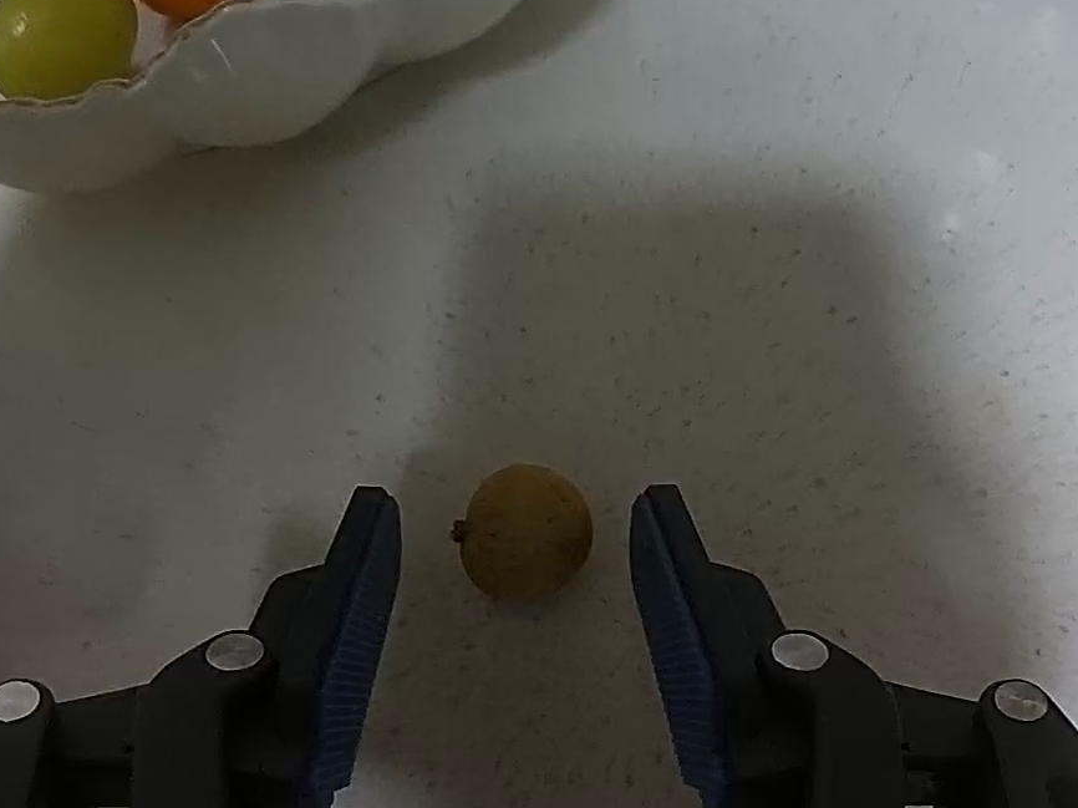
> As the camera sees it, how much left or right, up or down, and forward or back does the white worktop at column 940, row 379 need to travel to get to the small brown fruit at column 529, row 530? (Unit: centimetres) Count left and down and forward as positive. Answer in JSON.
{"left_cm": 8.6, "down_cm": 2.0, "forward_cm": -2.4}
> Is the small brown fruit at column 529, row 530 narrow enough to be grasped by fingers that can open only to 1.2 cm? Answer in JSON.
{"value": false}
